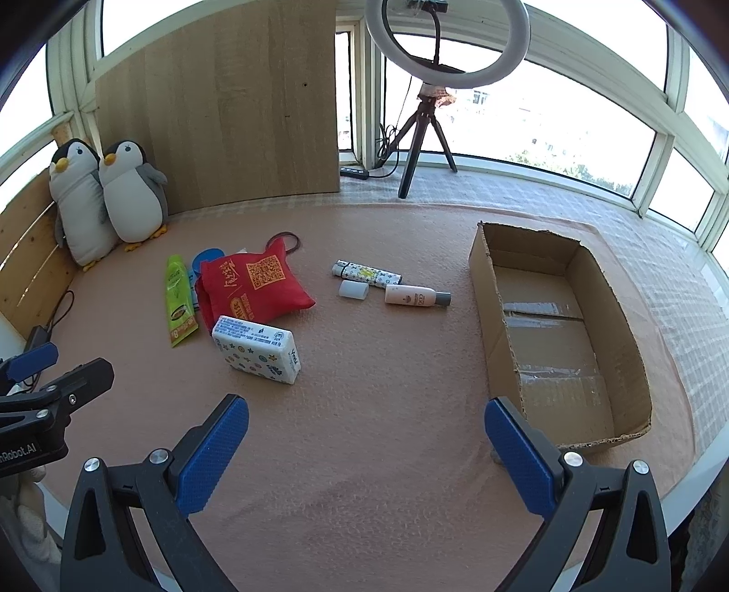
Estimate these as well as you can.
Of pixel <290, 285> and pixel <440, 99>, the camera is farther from pixel <440, 99>.
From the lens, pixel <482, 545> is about 158 millimeters away.
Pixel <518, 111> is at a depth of 460 millimeters.
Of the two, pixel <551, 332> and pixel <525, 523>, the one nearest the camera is pixel <525, 523>.
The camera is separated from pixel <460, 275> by 342 millimeters.
